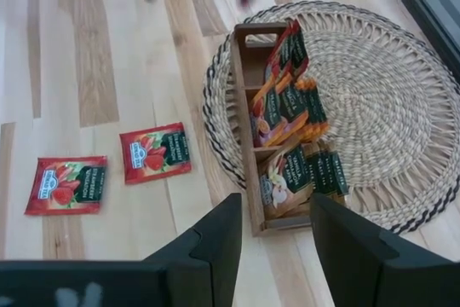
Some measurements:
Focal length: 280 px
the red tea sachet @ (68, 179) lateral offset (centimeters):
left by 21.4
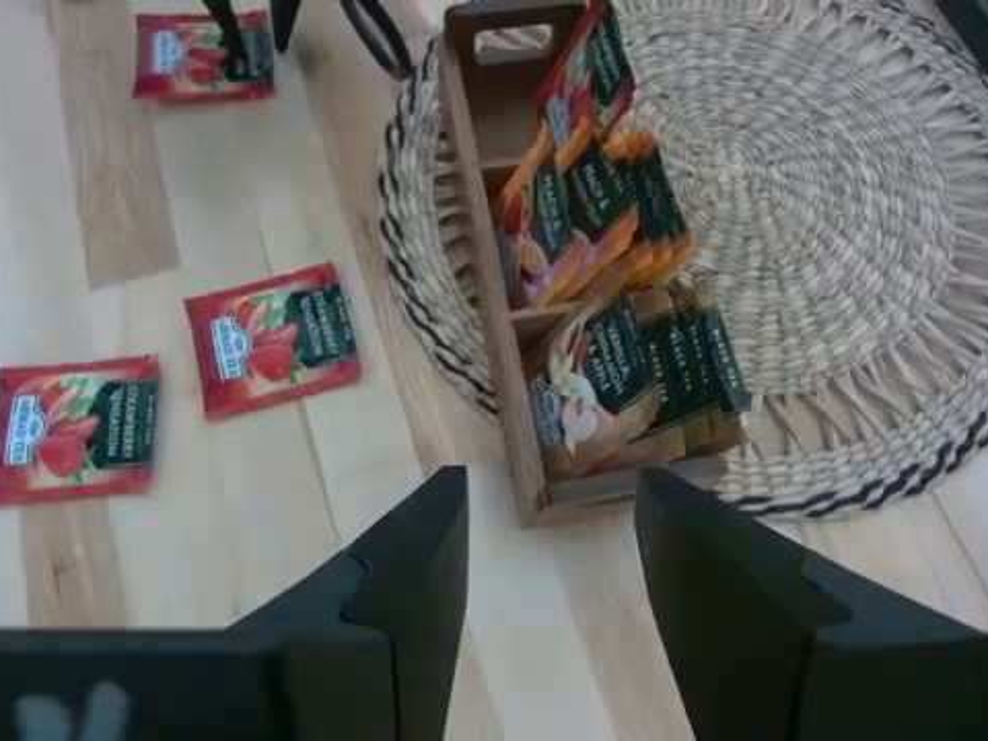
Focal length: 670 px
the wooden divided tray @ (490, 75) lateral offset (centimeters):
left by 1.1
